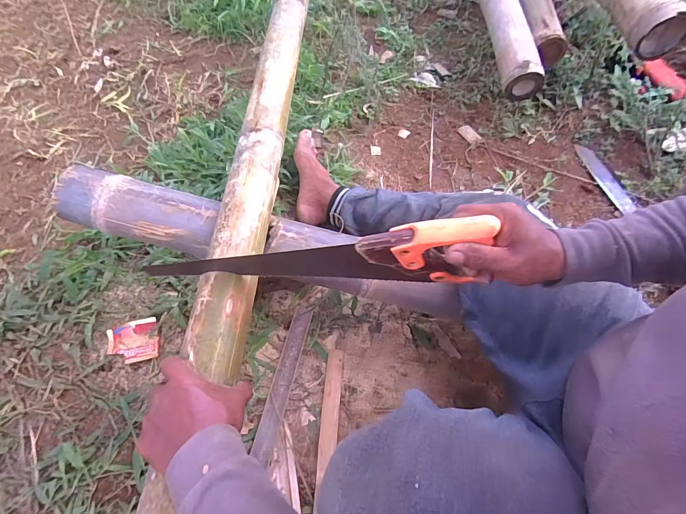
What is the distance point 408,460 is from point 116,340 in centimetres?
64.4

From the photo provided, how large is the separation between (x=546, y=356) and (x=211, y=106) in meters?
0.989

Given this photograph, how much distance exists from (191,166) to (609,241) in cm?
82.1

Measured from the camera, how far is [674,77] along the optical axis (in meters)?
1.002

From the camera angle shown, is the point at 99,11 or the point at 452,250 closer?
the point at 452,250

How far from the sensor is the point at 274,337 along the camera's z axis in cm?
68.3

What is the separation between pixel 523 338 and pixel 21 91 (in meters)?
1.465

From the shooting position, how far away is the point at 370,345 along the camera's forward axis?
67.4 centimetres

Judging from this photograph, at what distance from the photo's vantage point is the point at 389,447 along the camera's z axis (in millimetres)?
218

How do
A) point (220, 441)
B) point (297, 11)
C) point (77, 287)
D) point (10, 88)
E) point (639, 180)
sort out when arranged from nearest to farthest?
point (220, 441) < point (77, 287) < point (297, 11) < point (639, 180) < point (10, 88)

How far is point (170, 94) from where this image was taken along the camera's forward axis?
101.9 cm

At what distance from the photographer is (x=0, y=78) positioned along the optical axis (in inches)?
42.98

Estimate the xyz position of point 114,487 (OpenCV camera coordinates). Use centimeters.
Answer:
(-34.6, 34.9, 53.8)

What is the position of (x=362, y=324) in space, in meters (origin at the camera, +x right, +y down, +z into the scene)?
(0.039, 0.132, 0.695)

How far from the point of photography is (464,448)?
215 mm

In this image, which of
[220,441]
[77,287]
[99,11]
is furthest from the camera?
[99,11]

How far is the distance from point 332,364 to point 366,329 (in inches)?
3.78

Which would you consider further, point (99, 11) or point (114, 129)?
point (99, 11)

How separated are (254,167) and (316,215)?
25.4cm

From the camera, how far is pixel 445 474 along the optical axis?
0.200m

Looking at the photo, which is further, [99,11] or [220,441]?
[99,11]

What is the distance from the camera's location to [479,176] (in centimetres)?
89.5

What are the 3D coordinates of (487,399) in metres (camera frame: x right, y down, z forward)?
(0.256, 0.254, 0.631)
